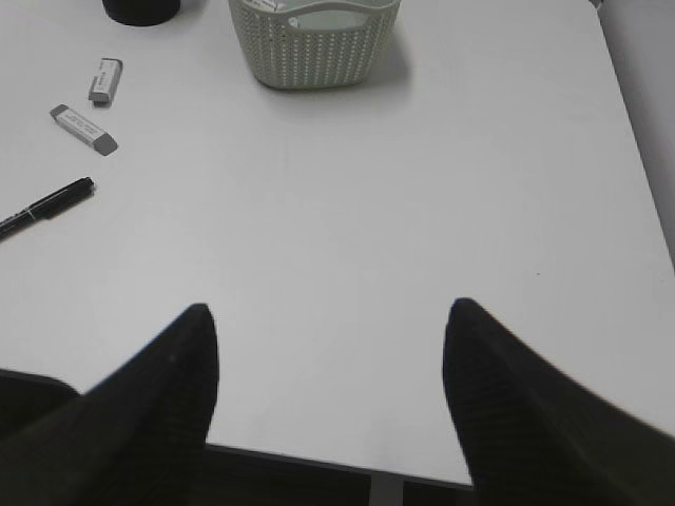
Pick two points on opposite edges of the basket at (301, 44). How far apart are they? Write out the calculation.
True size: about 13.0 cm
Edges: (240, 44), (385, 44)
Apparent size = 385 - 240 = 145 px
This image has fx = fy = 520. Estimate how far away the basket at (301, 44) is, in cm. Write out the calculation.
Depth = focal length * true size / apparent size = 520 * 13.0 / 145 = 46.6 cm
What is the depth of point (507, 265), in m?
0.403
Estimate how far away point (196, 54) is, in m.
0.511
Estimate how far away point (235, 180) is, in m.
0.426
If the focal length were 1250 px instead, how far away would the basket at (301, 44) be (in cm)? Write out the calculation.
Depth = focal length * true size / apparent size = 1250 * 13.0 / 145 = 112.1 cm
